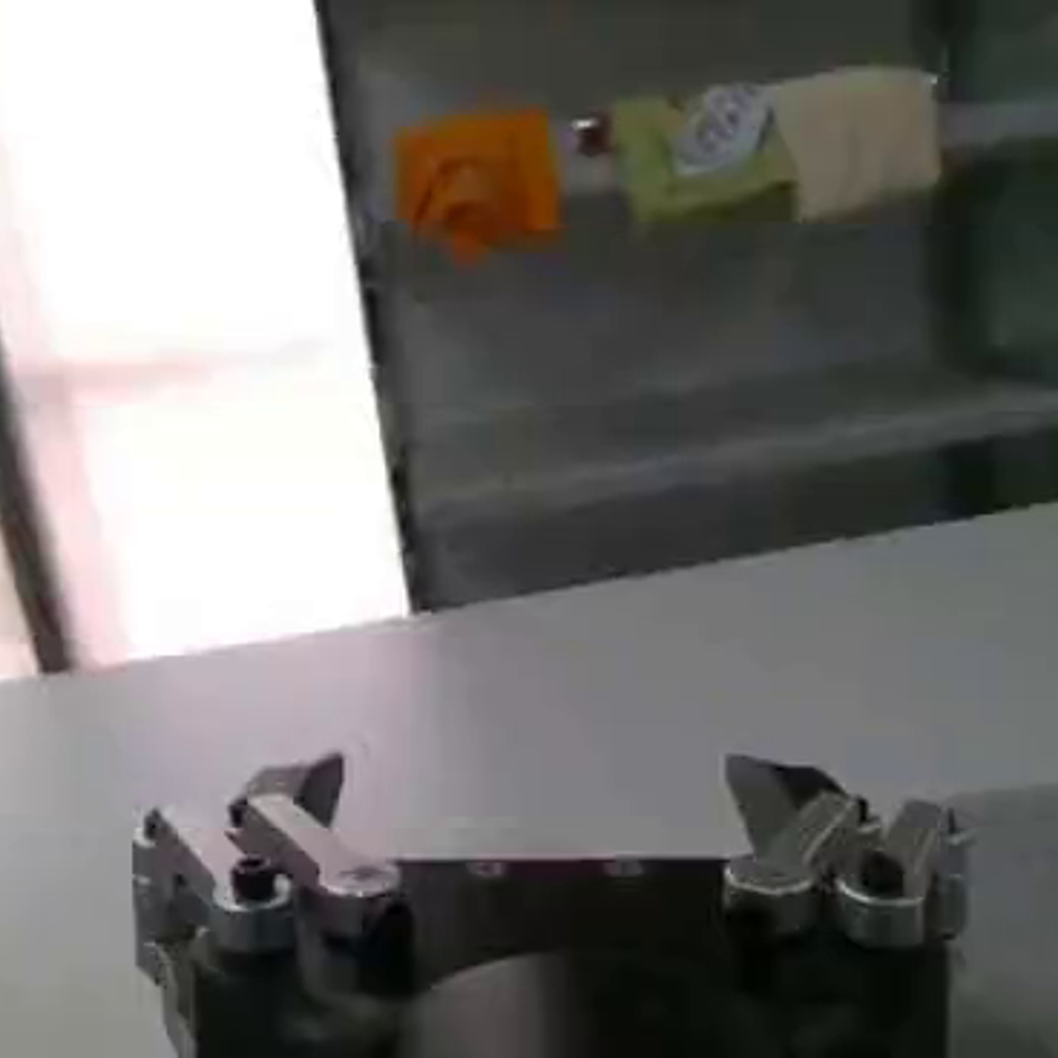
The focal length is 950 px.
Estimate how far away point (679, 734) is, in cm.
42.8
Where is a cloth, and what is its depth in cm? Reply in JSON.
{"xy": [481, 176], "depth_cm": 104.1}
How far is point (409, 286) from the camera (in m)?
1.437
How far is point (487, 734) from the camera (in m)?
0.453
